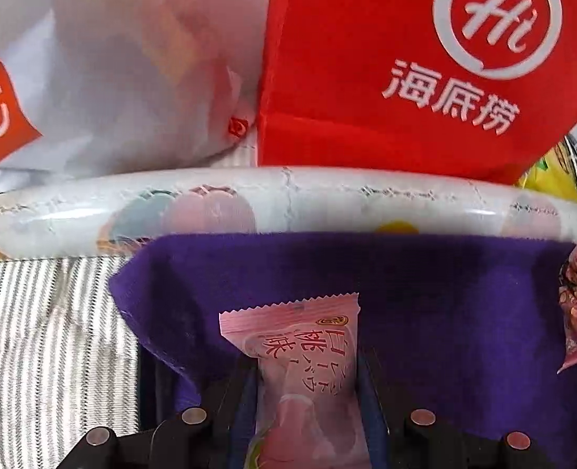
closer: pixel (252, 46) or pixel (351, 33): Pixel (351, 33)
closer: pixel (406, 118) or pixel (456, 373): Pixel (456, 373)
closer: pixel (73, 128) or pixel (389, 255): Pixel (73, 128)
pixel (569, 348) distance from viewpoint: 13 centimetres
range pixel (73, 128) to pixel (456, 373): 24 centimetres
